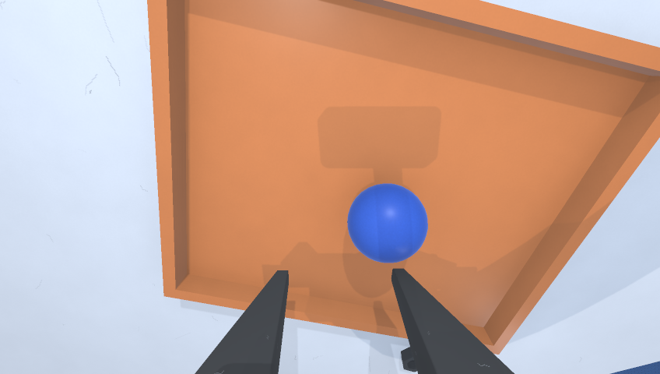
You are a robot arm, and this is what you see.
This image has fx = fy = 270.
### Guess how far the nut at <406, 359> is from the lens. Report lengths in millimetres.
207 mm

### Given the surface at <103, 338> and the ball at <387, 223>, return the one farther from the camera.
The surface at <103, 338>

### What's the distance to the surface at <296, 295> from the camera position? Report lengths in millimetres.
187 mm

